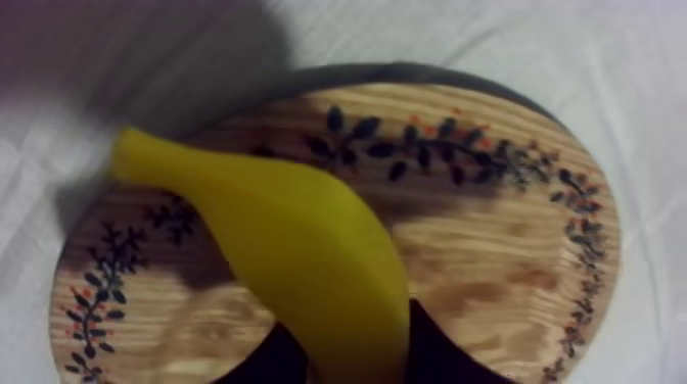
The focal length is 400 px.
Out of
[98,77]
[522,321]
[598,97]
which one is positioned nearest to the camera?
[98,77]

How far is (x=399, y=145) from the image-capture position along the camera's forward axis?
0.120 m

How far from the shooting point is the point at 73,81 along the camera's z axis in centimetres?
9.9

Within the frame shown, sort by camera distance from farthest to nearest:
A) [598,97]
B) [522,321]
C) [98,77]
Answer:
[522,321] → [598,97] → [98,77]

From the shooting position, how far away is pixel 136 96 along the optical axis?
10.7 centimetres

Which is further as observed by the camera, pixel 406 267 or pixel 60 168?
pixel 406 267

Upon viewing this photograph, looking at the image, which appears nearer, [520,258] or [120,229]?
[120,229]

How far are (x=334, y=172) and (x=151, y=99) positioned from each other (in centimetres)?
6.2

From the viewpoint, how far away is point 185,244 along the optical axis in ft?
0.409

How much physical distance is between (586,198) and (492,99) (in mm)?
71

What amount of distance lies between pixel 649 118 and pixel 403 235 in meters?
0.144

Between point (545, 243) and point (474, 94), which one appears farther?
point (545, 243)

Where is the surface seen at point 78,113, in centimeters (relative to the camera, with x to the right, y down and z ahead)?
(-8.5, -2.6, 10.4)

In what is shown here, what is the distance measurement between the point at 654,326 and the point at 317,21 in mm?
380

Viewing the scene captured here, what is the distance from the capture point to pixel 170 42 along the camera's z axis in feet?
0.334

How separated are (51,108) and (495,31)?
0.150 meters

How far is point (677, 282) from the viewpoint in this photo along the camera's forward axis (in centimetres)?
24.4

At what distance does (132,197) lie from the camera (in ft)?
0.367

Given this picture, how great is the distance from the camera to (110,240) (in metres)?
0.117

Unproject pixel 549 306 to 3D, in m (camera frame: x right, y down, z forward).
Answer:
(0.108, 0.058, 0.181)

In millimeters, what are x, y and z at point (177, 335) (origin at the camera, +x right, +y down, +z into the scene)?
(-68, 57, 144)

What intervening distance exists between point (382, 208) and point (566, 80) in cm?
9.0

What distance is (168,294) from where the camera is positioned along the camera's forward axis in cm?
13.3
